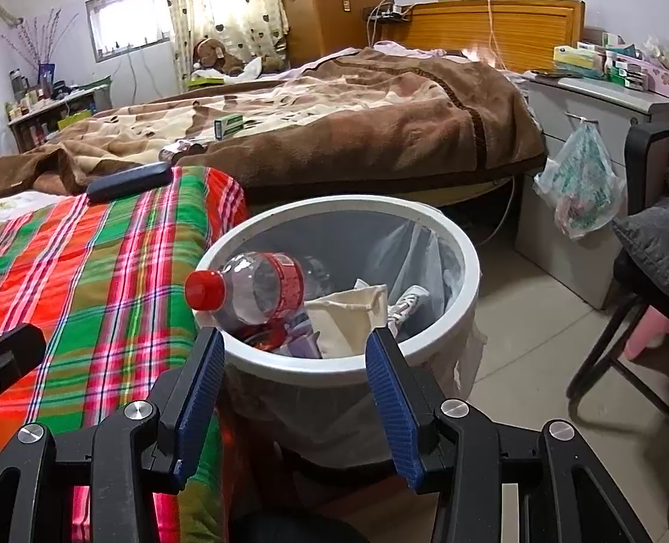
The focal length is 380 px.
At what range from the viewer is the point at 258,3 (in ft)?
7.47

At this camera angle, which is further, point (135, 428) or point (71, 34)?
point (71, 34)

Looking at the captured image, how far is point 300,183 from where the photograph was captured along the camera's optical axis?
2.624 ft

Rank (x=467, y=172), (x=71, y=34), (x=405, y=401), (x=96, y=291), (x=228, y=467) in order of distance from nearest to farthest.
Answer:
(x=405, y=401) < (x=228, y=467) < (x=96, y=291) < (x=467, y=172) < (x=71, y=34)

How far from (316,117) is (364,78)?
60.0 cm

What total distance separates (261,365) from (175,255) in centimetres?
18.0

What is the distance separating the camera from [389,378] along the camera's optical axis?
3.81 inches

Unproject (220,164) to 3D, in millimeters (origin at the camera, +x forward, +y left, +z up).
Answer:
(761, 244, 230)

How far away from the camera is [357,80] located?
1.47 m

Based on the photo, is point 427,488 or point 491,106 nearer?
point 427,488

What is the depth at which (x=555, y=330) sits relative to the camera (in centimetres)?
85.0

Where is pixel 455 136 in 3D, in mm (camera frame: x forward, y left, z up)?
(871, -314, 333)

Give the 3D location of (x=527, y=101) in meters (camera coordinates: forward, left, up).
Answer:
(0.893, -0.567, 0.467)

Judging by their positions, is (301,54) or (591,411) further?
(301,54)

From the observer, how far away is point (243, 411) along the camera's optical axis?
0.28 metres

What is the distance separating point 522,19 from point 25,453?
5.314 feet

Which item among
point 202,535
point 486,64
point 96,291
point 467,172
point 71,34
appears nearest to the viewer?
point 202,535

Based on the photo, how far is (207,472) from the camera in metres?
0.18

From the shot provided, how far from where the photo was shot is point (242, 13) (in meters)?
2.30

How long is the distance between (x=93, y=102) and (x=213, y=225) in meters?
2.34

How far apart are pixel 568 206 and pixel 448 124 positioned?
37.5 cm

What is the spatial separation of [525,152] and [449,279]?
76.1cm

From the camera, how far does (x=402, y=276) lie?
39.0 cm
